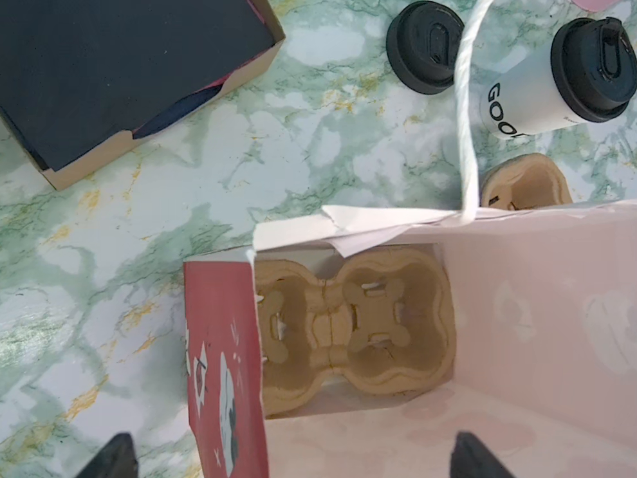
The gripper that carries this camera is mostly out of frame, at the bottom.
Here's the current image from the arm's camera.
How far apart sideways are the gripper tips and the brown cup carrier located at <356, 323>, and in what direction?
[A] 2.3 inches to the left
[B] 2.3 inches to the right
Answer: B
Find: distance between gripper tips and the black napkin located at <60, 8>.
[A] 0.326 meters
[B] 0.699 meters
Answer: A
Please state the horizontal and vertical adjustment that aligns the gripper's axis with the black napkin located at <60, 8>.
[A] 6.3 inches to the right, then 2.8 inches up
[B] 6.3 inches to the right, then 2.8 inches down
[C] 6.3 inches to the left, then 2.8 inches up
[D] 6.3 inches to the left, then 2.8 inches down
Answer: C
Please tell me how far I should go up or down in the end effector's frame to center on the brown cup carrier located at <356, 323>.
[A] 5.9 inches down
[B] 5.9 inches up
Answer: A
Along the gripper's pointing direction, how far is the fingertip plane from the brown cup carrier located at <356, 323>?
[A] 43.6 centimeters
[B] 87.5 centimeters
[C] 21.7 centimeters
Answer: C
